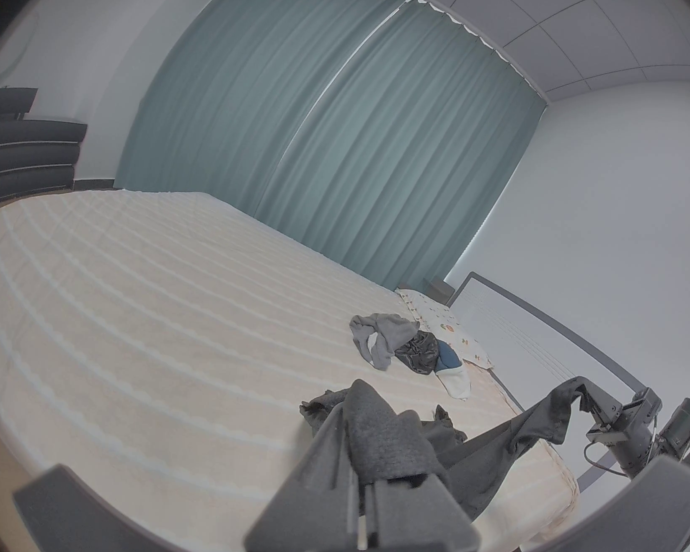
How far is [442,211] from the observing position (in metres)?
1.681

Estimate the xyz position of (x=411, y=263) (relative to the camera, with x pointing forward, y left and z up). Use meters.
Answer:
(1.818, -0.565, 0.113)

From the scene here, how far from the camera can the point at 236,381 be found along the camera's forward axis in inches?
12.19

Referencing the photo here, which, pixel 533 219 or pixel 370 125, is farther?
pixel 370 125

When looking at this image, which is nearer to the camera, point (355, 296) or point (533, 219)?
point (355, 296)

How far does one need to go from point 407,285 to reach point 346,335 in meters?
1.349

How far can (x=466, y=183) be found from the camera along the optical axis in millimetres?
1606

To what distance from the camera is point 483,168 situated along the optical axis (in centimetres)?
156.1

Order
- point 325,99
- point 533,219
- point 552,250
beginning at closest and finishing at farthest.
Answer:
point 552,250, point 533,219, point 325,99

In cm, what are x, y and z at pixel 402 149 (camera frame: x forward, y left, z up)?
(151.7, -42.3, 97.8)

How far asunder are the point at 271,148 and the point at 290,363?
1.616 m

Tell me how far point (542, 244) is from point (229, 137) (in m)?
2.299

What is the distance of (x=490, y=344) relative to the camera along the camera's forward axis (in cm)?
105.7

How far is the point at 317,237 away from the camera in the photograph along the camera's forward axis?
1.709 metres

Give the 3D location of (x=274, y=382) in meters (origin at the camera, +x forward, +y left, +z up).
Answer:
(0.351, 0.127, -0.185)

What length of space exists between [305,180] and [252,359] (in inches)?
58.44

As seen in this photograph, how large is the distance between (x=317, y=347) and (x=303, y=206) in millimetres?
1344

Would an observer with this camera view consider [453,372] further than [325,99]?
No

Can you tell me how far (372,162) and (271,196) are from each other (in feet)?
2.617

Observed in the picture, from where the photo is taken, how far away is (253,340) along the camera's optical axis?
41.8cm

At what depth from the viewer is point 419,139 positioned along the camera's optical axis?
149.2cm

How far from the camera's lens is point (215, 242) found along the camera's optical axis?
727 millimetres

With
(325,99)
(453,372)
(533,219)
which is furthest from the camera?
(325,99)
